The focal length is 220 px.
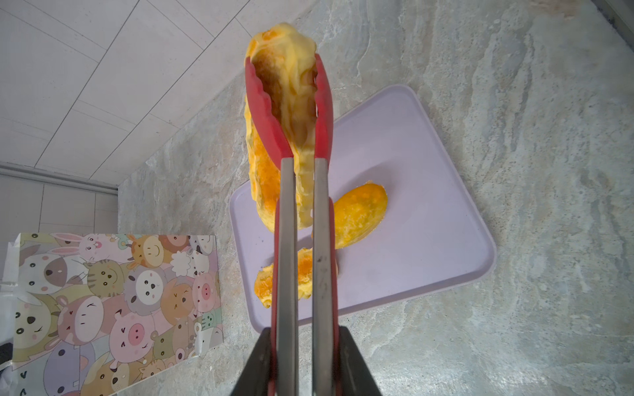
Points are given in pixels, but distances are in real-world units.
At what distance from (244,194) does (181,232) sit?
0.746ft

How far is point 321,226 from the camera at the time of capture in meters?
0.096

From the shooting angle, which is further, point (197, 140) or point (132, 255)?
point (197, 140)

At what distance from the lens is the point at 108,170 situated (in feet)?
2.431

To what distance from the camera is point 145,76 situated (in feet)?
1.657

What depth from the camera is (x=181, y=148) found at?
0.614 meters

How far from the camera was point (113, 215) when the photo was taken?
2.655ft

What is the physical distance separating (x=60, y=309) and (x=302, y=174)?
346 mm

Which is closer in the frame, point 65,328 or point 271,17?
point 65,328

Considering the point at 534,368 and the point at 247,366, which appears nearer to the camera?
the point at 247,366

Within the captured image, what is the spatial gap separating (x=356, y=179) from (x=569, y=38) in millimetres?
265

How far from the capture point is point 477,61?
0.929 feet

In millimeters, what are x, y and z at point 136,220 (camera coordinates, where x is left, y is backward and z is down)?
(528, -697, 18)

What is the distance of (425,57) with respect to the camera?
0.316m

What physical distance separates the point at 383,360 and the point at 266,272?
20.1cm

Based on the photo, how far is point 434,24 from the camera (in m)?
0.316

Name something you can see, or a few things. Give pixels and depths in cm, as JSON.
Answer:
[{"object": "long ridged loaf", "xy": [291, 86], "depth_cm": 13.6}, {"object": "lilac tray", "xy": [428, 223], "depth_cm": 28.6}, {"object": "bun", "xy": [357, 216], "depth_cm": 28.3}, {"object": "white paper bag", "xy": [113, 309], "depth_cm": 30.8}]

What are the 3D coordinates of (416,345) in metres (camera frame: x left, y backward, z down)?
(-0.140, -0.278, 0.153)
